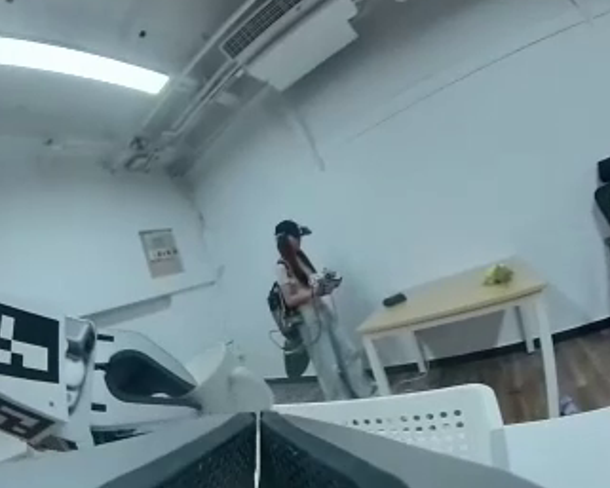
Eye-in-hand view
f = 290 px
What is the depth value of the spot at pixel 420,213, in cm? 227.1
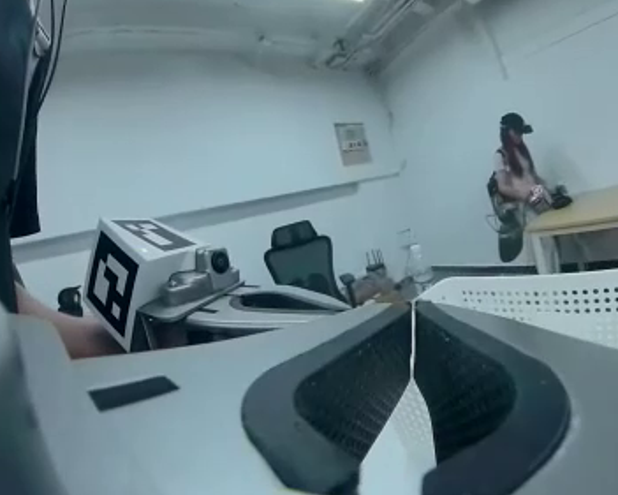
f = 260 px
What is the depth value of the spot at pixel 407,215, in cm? 336.0
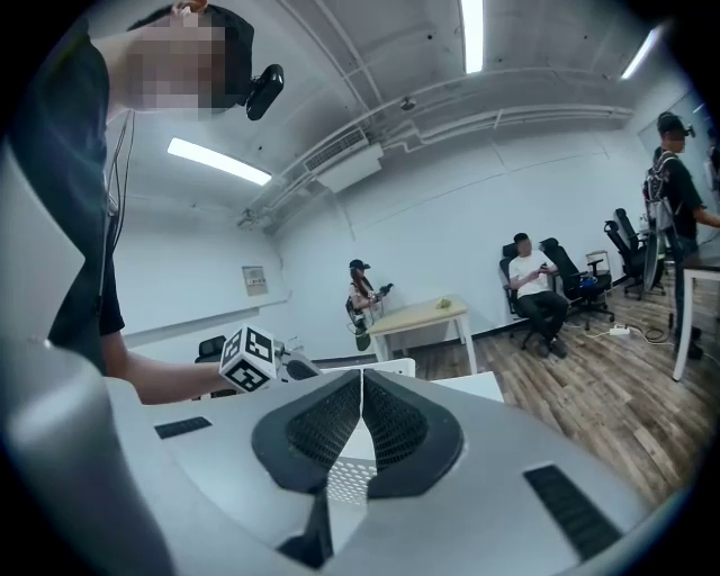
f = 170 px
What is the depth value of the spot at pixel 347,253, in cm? 275.8
